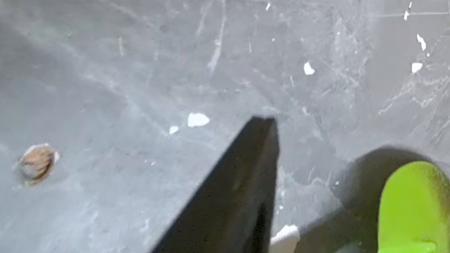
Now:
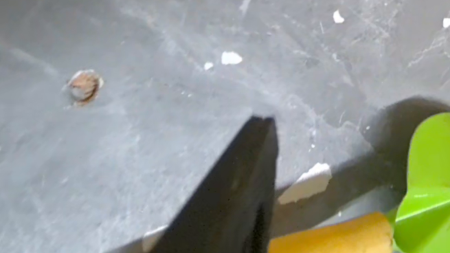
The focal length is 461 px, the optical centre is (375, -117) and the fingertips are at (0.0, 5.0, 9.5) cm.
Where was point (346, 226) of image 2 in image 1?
out of view
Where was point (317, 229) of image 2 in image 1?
out of view
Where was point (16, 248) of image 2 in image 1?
out of view
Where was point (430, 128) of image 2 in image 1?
[400, 179]
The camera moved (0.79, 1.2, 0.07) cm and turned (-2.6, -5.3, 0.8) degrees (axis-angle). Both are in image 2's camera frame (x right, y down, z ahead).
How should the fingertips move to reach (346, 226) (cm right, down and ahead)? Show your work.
Same point in image 1: out of view, so can't triangulate
Depth ~ 19.0 cm
Right of the camera ~ -1.2 cm
Down from the camera ~ 13.3 cm
Offset = (right, down, depth) - fingertips = (-1.2, 13.3, 19.0) - (0.0, 5.0, 9.5) = (-1.2, 8.3, 9.5) cm
Between the fingers? no
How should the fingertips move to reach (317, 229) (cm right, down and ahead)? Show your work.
Same point in image 1: out of view, so can't triangulate
Depth ~ 18.7 cm
Right of the camera ~ -2.4 cm
Down from the camera ~ 13.2 cm
Offset = (right, down, depth) - fingertips = (-2.4, 13.2, 18.7) - (0.0, 5.0, 9.5) = (-2.4, 8.2, 9.2) cm
Between the fingers? no
